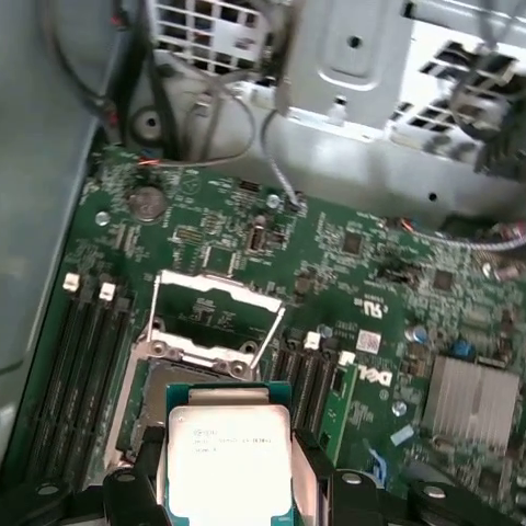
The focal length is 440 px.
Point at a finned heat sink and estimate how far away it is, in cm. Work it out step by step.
Pixel: (468, 400)
Endpoints: (429, 395), (512, 414)
Apparent size = sqrt((512 - 429)^2 + (414 - 395)^2) = 85 px
Actual size ≈ 4.7 cm
Depth = focal length * actual size / apparent size = 440 * 4.7 / 85 = 24.3 cm
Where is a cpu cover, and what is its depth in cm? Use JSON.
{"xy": [205, 287], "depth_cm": 20.2}
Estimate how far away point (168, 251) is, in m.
0.255
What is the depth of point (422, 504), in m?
0.101
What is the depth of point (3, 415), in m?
0.240
